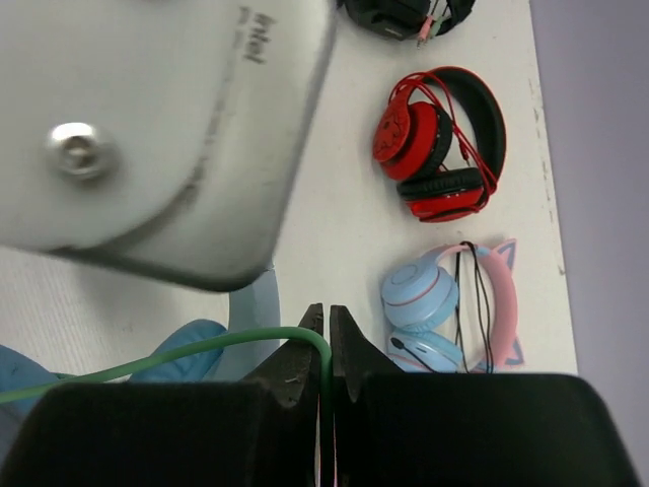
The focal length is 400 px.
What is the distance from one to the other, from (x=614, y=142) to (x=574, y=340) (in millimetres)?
297

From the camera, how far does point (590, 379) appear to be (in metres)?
0.60

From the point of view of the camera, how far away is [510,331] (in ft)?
1.70

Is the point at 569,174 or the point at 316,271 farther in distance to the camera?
the point at 569,174

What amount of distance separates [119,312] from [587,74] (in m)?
0.61

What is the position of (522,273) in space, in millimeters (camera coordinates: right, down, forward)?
(272, 38, 559)

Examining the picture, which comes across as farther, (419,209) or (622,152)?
(622,152)

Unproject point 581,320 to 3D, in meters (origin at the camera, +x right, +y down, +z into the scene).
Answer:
(0.376, 0.110, 0.590)

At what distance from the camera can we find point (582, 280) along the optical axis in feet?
1.89

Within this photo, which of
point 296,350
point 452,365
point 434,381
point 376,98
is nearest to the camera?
point 434,381

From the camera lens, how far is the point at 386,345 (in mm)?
481

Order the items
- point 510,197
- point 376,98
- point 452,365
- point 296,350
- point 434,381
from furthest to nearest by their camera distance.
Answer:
point 510,197 → point 376,98 → point 452,365 → point 296,350 → point 434,381

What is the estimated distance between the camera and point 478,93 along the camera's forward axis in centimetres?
48.0

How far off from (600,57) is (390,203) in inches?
12.58

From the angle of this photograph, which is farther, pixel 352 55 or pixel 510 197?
pixel 510 197

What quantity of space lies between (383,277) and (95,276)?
30.1cm

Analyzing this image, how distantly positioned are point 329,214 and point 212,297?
15.3cm

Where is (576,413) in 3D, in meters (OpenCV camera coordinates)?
(0.024, 0.016, 0.038)

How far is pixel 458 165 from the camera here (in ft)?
1.59

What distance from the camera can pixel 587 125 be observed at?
51.9 cm

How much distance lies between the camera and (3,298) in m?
0.34

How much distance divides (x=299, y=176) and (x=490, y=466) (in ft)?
1.35

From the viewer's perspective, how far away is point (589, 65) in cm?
50.0
